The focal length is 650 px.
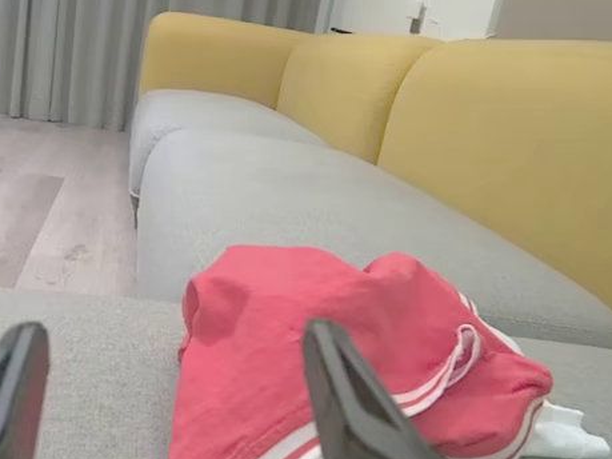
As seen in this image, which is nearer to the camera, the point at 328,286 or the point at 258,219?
the point at 328,286

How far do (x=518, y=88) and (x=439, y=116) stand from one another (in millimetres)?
287

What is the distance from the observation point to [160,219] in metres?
1.014

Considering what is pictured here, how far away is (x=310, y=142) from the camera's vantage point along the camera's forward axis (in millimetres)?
1914

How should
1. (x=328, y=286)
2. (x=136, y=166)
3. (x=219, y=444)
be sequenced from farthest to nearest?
(x=136, y=166)
(x=328, y=286)
(x=219, y=444)

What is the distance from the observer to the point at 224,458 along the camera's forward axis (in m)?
0.252

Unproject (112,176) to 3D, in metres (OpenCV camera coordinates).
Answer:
(-0.760, -0.214, 2.523)

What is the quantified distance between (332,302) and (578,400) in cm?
24.9

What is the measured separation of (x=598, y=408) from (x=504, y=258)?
50.5 cm

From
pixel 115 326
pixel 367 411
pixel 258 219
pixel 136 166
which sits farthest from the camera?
pixel 136 166

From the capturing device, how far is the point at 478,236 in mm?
1056

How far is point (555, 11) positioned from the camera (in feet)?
5.907

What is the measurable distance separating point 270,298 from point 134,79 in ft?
11.874

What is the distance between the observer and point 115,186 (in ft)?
7.879

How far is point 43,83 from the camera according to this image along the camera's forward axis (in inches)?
139.36

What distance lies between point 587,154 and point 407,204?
0.875 feet

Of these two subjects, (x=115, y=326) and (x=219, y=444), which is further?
(x=115, y=326)

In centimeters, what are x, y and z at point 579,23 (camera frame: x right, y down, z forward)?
(62.0, -47.4, 170.3)

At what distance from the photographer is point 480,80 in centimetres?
143.8

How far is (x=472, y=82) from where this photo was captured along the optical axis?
1466mm

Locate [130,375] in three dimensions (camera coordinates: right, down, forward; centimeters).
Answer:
(-9.9, 8.3, 35.6)

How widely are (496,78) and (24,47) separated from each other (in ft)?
9.559
